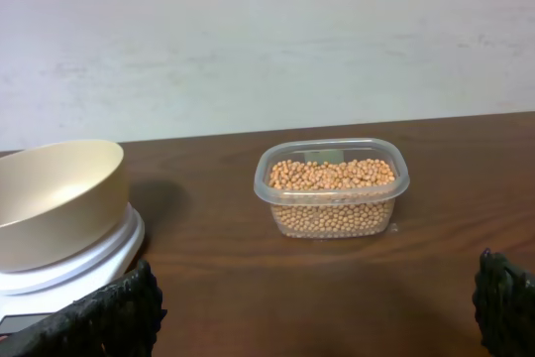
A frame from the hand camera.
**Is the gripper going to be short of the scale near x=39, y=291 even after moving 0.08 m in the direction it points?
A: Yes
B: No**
A

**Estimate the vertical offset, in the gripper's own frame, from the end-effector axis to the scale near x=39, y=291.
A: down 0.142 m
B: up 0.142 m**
A

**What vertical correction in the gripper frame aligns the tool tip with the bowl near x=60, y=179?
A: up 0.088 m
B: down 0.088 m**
B

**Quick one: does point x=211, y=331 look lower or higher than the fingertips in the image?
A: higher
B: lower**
B

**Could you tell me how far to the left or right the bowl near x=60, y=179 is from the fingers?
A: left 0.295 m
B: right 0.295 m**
A

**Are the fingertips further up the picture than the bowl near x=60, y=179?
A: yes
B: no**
B

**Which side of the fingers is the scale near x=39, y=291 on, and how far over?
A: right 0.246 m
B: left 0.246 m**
B

